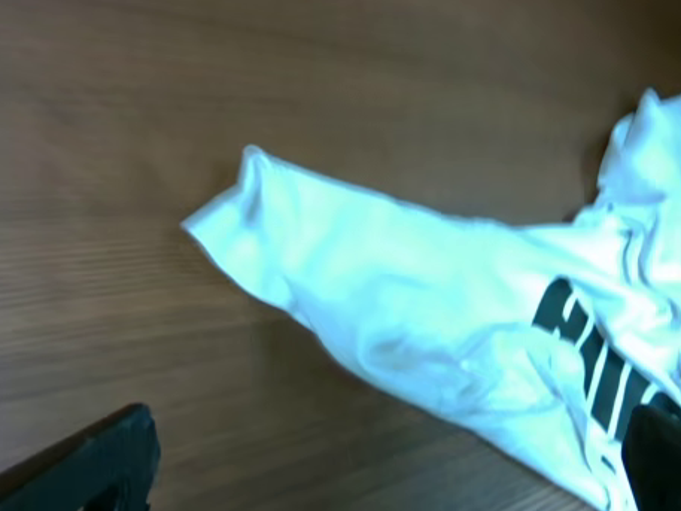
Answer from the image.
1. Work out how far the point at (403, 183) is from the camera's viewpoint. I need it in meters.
It's 0.289 meters away.
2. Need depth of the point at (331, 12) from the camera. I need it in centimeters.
The camera is 29.8 centimeters from the point at (331, 12).
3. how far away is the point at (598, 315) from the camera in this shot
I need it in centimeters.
32.9 centimeters from the camera.
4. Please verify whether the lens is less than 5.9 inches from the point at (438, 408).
no
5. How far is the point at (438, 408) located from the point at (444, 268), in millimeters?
Somewhere around 77 millimeters.
